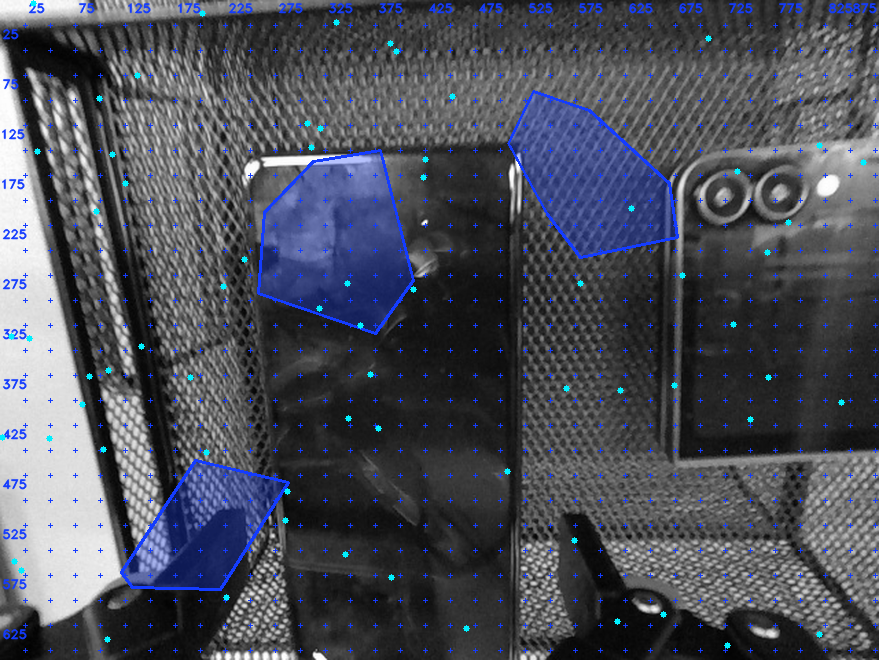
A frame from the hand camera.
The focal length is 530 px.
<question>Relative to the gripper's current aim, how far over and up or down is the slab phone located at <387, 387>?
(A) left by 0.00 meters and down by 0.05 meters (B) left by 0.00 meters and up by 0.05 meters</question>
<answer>B</answer>
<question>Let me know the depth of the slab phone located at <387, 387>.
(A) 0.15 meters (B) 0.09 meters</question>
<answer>A</answer>
